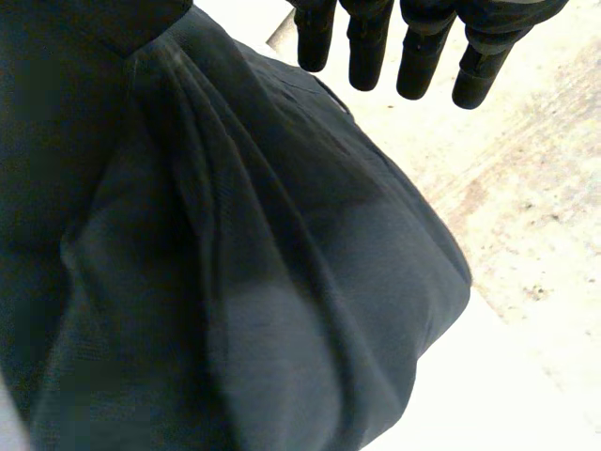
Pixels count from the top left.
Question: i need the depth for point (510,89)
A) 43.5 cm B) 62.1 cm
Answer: B) 62.1 cm

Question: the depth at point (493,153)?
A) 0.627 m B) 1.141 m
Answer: A) 0.627 m

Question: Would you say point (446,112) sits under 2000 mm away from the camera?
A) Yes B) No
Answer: A) Yes

